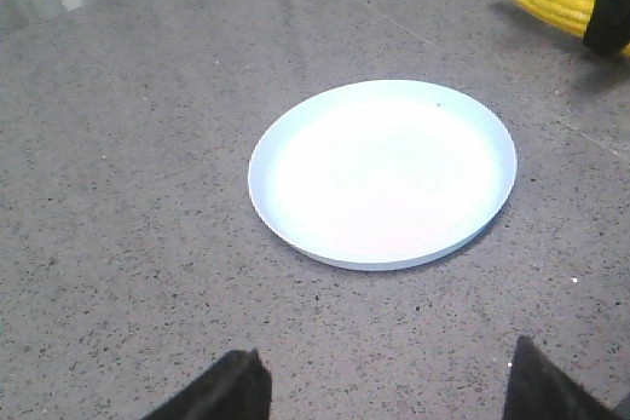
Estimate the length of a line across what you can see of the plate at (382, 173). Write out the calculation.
Real size ≈ 18.0 cm
Edge pixels: (248, 175), (514, 175)
Size in pixels = 514 − 248 = 266 px
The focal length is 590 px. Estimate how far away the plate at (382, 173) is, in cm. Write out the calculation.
Depth = focal length × real size / size in pixels = 590 × 18.0 / 266 = 39.9 cm
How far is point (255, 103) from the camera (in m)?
0.488
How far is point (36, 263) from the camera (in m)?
0.396
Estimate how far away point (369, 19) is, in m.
0.556
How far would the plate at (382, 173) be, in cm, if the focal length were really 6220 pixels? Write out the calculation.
Depth = focal length × real size / size in pixels = 6220 × 18.0 / 266 = 420.9 cm
